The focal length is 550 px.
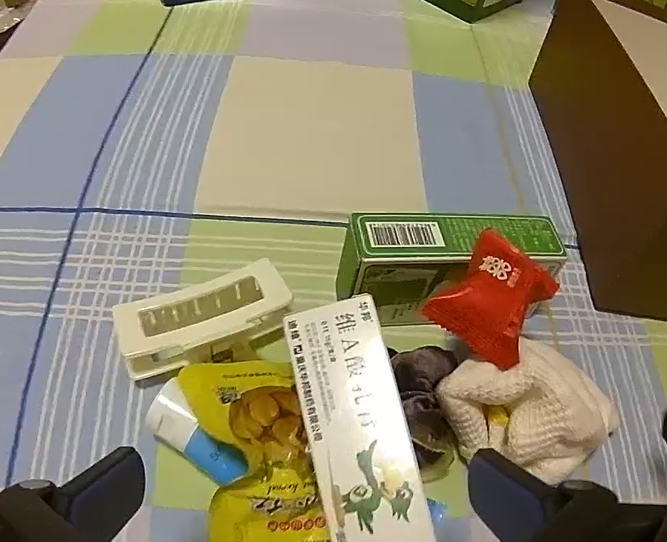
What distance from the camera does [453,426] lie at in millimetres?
243

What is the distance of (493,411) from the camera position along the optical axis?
0.803 ft

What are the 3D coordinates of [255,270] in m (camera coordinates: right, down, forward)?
(-0.040, -0.001, 0.280)

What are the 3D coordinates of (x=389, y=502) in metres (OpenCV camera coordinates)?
(0.022, 0.086, 0.195)

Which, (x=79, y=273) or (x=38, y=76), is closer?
(x=79, y=273)

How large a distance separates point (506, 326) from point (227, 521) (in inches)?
5.56

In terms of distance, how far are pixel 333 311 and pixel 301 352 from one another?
2.2cm

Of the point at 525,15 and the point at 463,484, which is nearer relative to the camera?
the point at 463,484

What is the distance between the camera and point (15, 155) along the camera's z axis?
33.9cm

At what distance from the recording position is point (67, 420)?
0.242m

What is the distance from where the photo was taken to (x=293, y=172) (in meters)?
0.360

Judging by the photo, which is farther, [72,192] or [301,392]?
[72,192]

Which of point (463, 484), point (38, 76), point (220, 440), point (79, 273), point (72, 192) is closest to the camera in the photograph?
point (220, 440)

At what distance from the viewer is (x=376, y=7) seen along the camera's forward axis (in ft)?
1.682

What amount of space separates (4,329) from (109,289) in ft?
0.212

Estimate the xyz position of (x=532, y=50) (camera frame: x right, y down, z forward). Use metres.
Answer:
(0.203, -0.228, 0.514)

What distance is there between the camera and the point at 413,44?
47.7cm

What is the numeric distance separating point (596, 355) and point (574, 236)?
0.094 m

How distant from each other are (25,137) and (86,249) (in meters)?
0.124

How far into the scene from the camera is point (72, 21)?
1.450ft

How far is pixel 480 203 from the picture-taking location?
369 millimetres

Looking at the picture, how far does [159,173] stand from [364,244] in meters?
0.160

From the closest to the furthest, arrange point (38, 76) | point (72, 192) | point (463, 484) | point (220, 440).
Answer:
point (220, 440) < point (463, 484) < point (72, 192) < point (38, 76)
